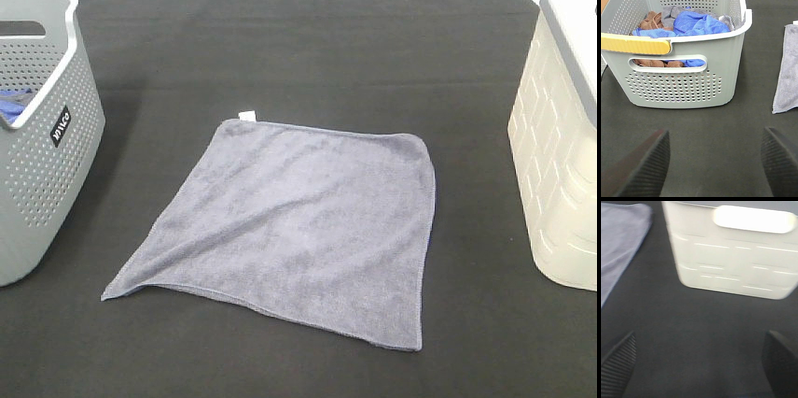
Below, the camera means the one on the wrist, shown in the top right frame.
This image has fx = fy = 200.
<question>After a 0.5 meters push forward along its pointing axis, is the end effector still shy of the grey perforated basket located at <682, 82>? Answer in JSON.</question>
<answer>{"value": false}</answer>
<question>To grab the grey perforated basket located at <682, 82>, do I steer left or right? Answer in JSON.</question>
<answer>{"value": "left"}</answer>
